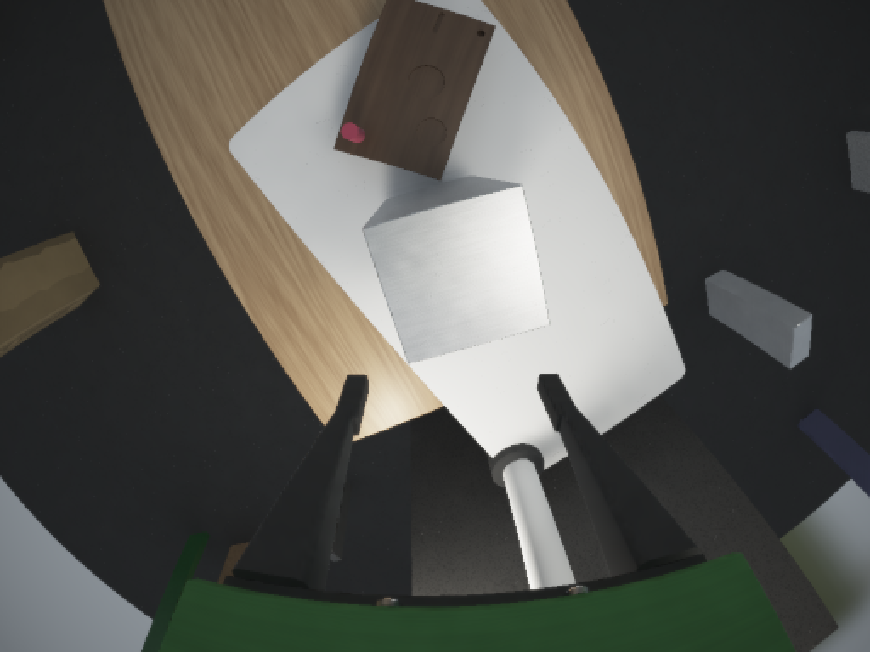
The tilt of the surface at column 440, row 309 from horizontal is 0°.
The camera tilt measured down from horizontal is 67°.
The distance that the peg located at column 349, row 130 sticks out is 6 cm.
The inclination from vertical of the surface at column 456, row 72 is 90°.
